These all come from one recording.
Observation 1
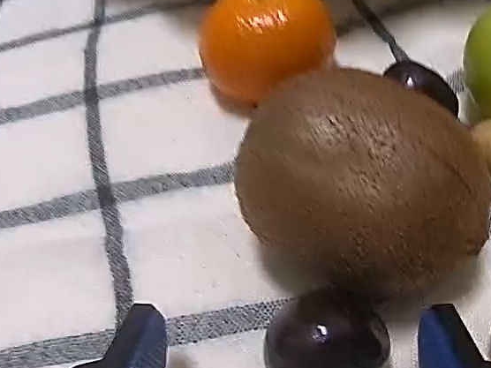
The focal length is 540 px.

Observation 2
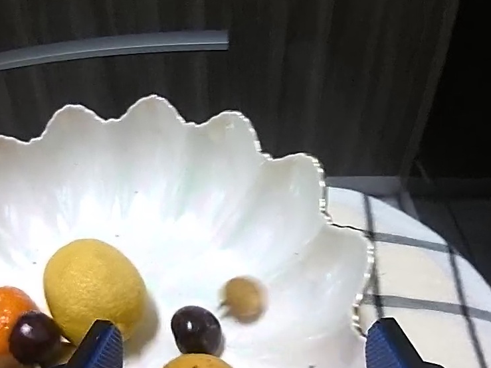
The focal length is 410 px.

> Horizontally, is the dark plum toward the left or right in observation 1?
right
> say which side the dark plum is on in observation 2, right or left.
left
